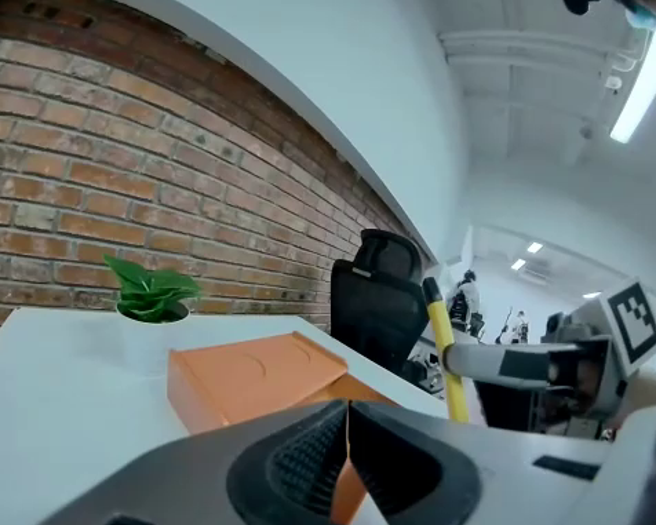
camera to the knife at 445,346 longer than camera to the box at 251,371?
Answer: No
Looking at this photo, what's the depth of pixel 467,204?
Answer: 239.9 centimetres
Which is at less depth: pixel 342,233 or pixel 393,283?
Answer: Pixel 393,283
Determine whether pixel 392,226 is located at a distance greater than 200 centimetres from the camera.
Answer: No
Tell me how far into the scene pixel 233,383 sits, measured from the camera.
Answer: 21.0 centimetres
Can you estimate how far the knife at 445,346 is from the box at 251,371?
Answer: 23.8 centimetres
